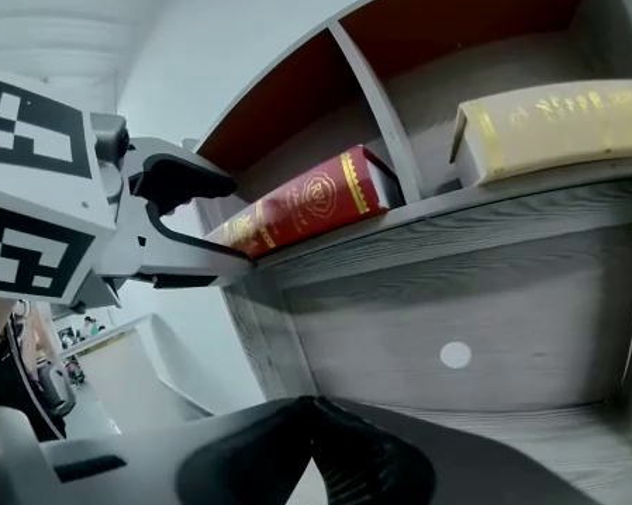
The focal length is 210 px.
whats closer to the camera the spot at x=334, y=297 or the red book at x=300, y=211 -> The red book at x=300, y=211.
Say which is nearer to the lens: the spot at x=448, y=241 or the spot at x=234, y=315. -> The spot at x=448, y=241.
Depth-wise, which is further back, the spot at x=209, y=327 or the spot at x=320, y=388? -> The spot at x=209, y=327.
Tell me the distance from the viewpoint to the spot at x=453, y=144. Answer in m. No need to be exact. -> 0.16 meters.
